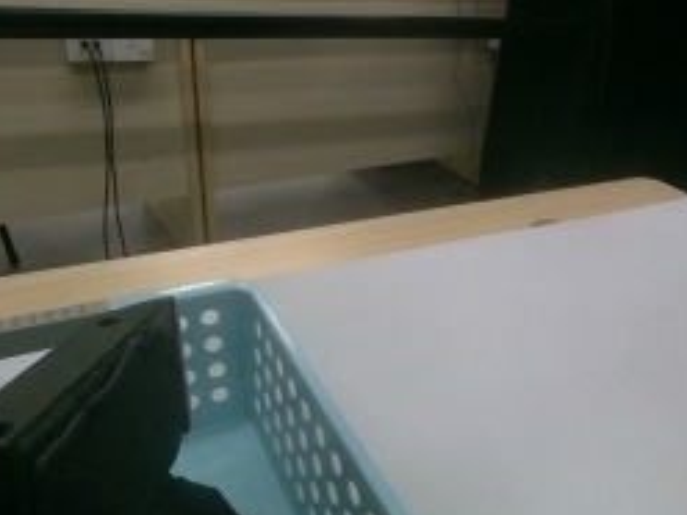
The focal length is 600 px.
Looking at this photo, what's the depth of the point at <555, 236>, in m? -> roughly 0.55 m
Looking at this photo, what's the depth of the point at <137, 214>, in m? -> roughly 1.93 m
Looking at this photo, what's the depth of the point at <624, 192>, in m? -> roughly 0.71 m
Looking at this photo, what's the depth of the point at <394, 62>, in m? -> roughly 1.72 m
